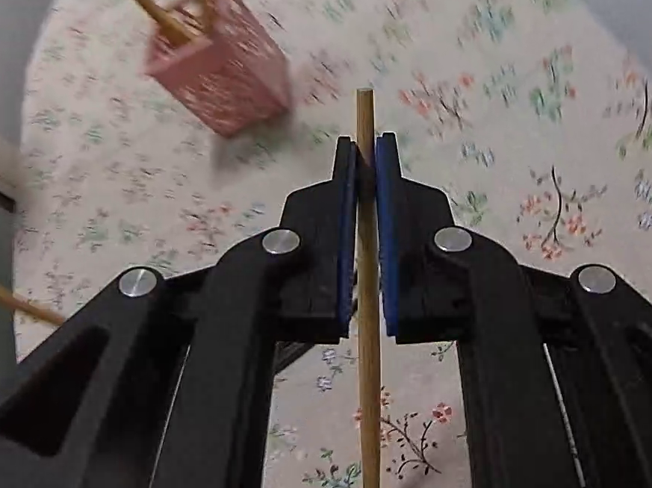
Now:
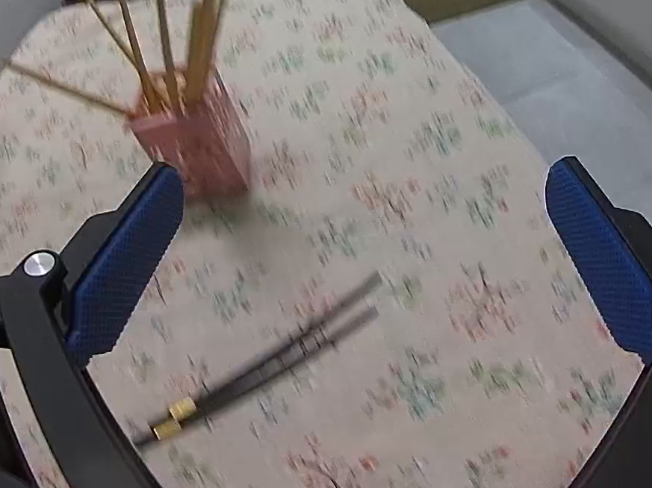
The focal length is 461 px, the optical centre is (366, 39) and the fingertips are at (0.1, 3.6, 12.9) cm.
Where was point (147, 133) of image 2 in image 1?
[168, 73]
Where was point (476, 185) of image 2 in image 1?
[538, 71]
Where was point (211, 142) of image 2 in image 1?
[237, 69]
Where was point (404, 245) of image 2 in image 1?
[464, 153]
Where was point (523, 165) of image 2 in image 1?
[587, 41]
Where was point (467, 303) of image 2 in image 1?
[540, 215]
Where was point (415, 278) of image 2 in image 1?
[480, 192]
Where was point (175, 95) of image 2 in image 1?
[194, 26]
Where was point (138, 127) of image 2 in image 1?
[156, 70]
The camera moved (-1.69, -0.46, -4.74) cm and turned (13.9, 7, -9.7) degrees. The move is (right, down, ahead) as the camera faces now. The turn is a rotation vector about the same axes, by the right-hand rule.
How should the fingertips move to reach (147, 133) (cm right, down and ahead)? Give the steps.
Match in image 1: (168, 73)
Lens distortion: too large to triangulate
Depth by eye: about 32.1 cm
Right of the camera: about -16.9 cm
Down from the camera: about 7.3 cm
From the fingertips = (right, down, depth) - fingertips = (-16.9, 7.3, 32.1) - (0.1, 3.6, 12.9) = (-17.0, 3.7, 19.2) cm
Is that point where the fingertips would close? no
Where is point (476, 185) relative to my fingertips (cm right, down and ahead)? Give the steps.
Match in image 1: (538, 71)
Lens distortion: too large to triangulate
Depth by eye: about 33.5 cm
Right of the camera: about 8.5 cm
Down from the camera: about 11.3 cm
From the fingertips = (right, down, depth) - fingertips = (8.5, 11.3, 33.5) - (0.1, 3.6, 12.9) = (8.4, 7.7, 20.6) cm
Is that point where the fingertips would close? no
